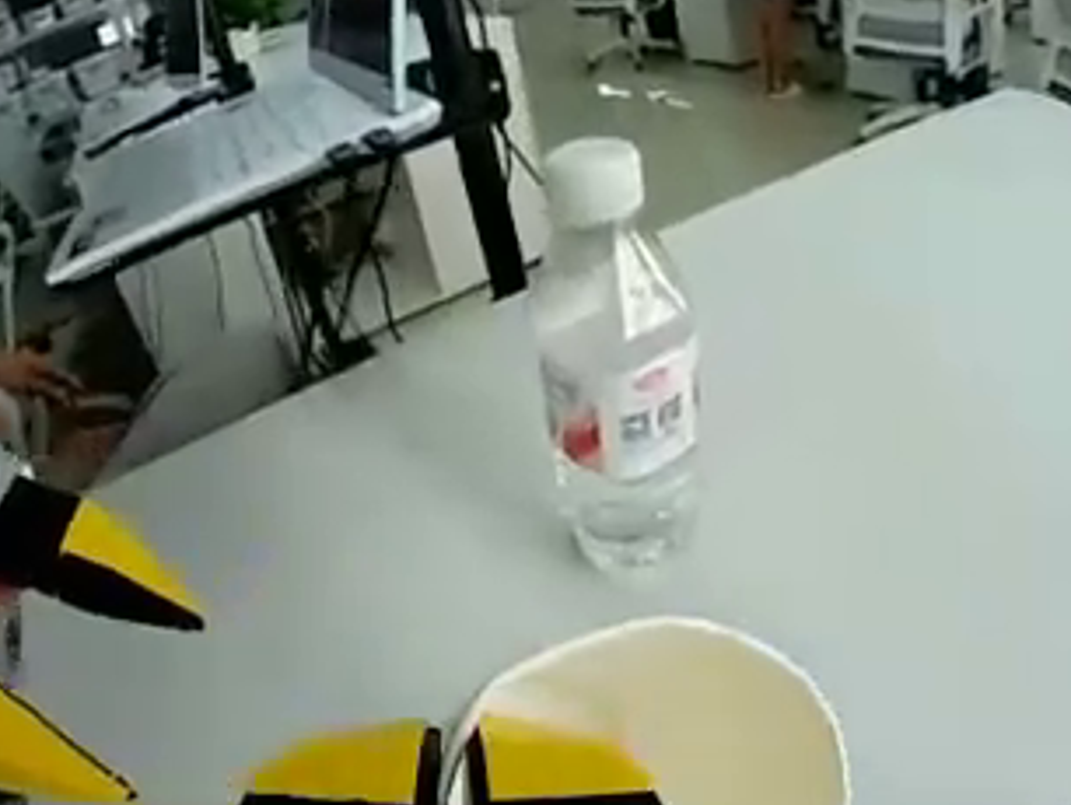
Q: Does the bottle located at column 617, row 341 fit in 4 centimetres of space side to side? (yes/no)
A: No.
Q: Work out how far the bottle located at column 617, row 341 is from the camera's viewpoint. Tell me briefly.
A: The bottle located at column 617, row 341 sits 23.0 centimetres from the camera.
